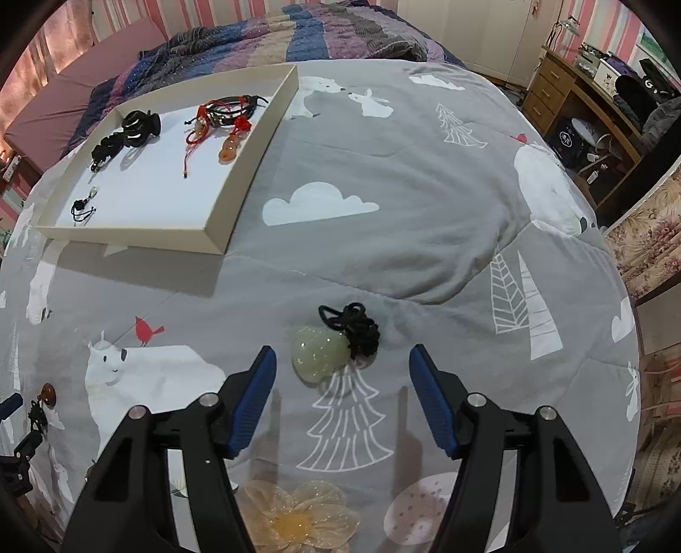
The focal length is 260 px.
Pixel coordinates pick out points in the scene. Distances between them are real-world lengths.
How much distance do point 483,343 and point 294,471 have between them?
0.138 m

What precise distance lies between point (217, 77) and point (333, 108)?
168 mm

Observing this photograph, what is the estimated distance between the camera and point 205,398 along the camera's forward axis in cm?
7.2

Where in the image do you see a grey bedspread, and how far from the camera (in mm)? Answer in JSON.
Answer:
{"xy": [383, 179], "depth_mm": 191}

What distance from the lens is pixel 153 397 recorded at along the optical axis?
129 millimetres

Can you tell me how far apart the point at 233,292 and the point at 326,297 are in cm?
6.0

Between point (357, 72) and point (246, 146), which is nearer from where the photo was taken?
point (246, 146)

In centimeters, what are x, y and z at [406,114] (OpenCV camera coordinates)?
(6.7, -16.9, 22.3)

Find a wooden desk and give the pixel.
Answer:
[549, 85]

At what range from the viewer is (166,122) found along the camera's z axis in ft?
0.786

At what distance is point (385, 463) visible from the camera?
4.74 inches

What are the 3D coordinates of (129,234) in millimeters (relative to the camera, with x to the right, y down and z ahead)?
(-158, -34, 147)

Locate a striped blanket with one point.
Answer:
(307, 43)

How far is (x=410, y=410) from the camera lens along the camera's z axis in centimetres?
13.2

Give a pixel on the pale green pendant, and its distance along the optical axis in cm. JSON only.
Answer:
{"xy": [317, 353], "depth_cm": 14.3}

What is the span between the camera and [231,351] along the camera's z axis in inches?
5.68

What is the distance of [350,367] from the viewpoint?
142 mm

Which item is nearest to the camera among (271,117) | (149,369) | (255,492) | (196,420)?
(196,420)

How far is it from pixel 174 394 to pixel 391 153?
244 millimetres

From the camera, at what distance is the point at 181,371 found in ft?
0.452

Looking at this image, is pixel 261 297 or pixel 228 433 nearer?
pixel 228 433
